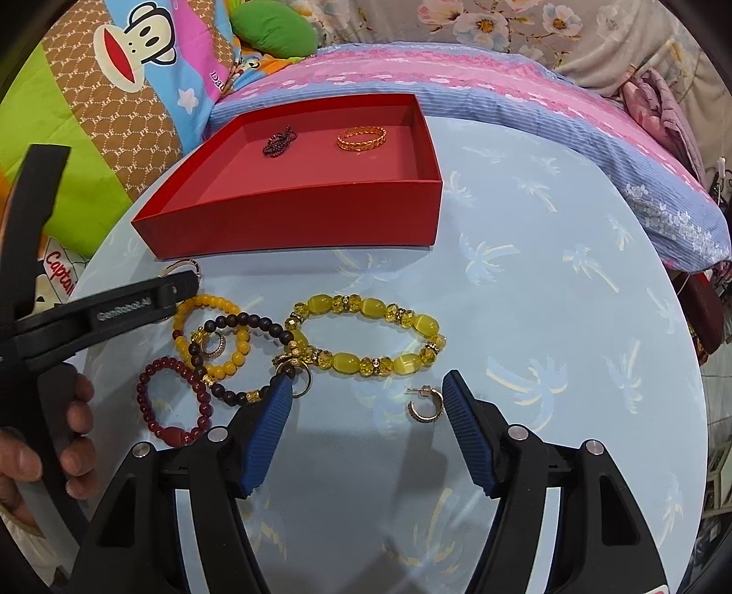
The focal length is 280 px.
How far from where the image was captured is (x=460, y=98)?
33.5 cm

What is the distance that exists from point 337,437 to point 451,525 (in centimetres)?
7.0

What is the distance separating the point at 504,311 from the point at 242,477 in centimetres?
15.5

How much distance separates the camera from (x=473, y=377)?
13.6 cm

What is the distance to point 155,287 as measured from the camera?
10.5cm

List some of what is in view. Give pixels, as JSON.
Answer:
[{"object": "black bead strand", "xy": [247, 347]}, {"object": "small hoop earring", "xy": [426, 405]}]

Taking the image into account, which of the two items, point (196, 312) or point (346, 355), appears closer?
point (346, 355)

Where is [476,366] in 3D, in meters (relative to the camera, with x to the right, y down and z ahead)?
(0.057, 0.031, 0.139)

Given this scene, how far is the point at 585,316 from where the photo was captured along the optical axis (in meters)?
0.146

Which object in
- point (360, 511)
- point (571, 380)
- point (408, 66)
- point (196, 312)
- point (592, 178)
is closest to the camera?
point (360, 511)

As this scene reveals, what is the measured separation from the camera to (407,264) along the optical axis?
179 millimetres

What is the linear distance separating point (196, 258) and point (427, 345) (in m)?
0.192

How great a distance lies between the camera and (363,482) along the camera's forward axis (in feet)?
0.370

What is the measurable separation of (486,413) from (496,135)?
1.175 feet

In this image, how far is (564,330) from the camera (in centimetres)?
14.3

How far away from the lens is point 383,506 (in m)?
0.106

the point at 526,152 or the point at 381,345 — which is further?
the point at 526,152

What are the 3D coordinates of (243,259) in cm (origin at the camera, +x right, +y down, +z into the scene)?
(-9.3, -3.6, 19.6)
